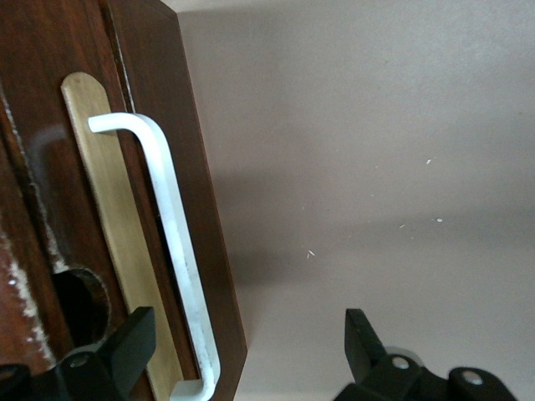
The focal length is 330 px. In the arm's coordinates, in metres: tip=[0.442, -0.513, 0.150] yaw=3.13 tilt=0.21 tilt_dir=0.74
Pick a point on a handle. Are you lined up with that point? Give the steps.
Handle: at (171, 242)
Going straight down, the gripper lands at: (283, 231)
Offset right in the image: about -0.038 m
Offset up in the image: about 0.043 m (measured parallel to the ground, though from here the point appears below the landing spot)
Image right, in the arm's axes = (cos(yaw), sin(yaw)) = (cos(3.13), sin(3.13)) = (-1.000, 0.012)
Image up, in the arm's axes = (-sin(yaw), cos(yaw)) = (-0.012, -1.000)
Move = offset right * image right + offset up * image up = -0.038 * (-1.000, 0.012) + 0.043 * (-0.012, -1.000) = (0.037, -0.043) m
Target = tip + move = (0.442, -0.513) + (0.037, -0.043) = (0.479, -0.556) m
Distance to move = sqrt(0.037^2 + (-0.043)^2) = 0.057 m
Lined up (within 0.02 m)? 0.057 >= 0.02, so no
